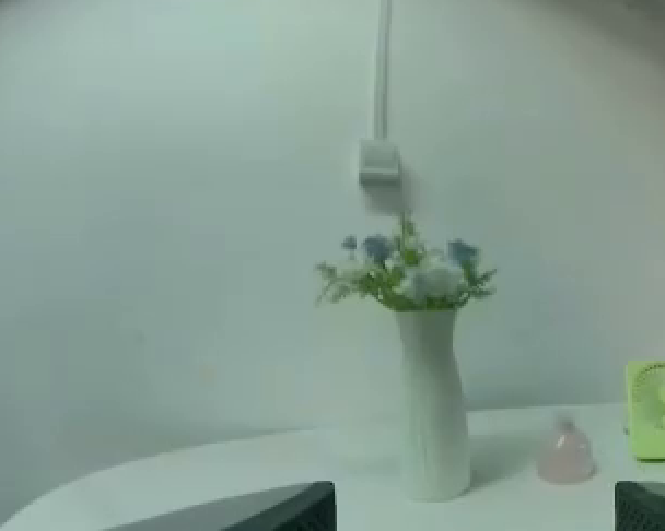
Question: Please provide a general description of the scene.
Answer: A white table with a curved edge stands against a plain, pale wall, and it holds a white vase of blue and white flowers, a small translucent pink object and part of a light green fan. A white box with a vertical conduit is mounted on the wall above the flowers. Dark gripper fingers are visible along the bottom edge of the view.

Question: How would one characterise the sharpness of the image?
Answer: Soft and slightly blurry

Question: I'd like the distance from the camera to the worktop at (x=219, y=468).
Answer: The range from the camera to the worktop at (x=219, y=468) is 519 millimetres.

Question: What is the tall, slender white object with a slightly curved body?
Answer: A vase

